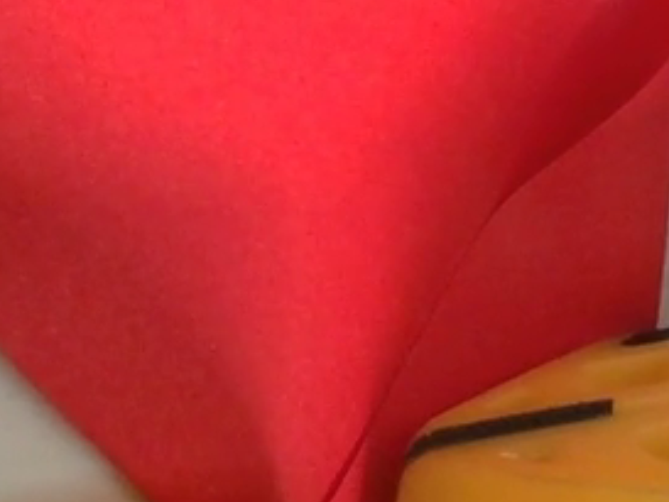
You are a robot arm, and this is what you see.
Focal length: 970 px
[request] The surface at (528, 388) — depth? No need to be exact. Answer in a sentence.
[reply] It's about 11 cm away.
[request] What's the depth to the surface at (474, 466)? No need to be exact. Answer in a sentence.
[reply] The camera is 10 cm from the surface at (474, 466).
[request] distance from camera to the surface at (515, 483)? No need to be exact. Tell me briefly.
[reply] About 9 cm.
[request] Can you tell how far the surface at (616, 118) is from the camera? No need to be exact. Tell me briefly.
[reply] 13 cm from the camera.
